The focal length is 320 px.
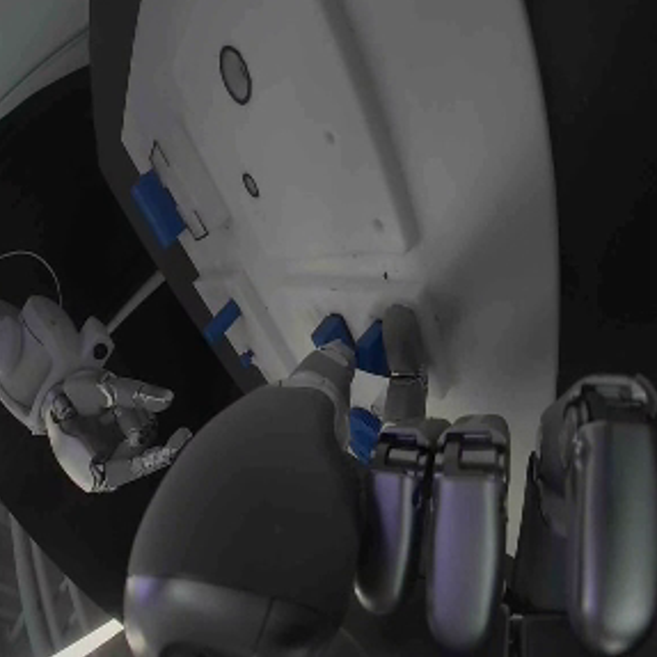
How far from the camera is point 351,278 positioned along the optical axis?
15.9 centimetres

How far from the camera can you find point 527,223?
0.08 metres

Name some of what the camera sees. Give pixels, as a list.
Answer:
- peg [333,330]

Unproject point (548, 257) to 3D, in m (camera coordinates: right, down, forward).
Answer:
(0.066, -0.020, 0.081)

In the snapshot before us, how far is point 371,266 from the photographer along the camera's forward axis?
0.475 ft

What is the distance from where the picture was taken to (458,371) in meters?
0.14

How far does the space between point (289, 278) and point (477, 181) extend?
14.0cm

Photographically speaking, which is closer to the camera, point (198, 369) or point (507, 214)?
point (507, 214)

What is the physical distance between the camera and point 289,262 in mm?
197

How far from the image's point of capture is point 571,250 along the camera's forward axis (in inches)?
3.13

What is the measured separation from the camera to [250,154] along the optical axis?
146 mm

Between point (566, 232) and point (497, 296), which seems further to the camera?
point (497, 296)

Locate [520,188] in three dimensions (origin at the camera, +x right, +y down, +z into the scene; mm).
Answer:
(54, -34, 77)

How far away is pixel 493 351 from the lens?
0.382 ft

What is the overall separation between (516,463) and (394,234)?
11.7cm

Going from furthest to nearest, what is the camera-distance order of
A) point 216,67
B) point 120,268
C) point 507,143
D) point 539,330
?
1. point 120,268
2. point 216,67
3. point 539,330
4. point 507,143

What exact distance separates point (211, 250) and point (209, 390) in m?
1.16

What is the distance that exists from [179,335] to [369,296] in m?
1.32
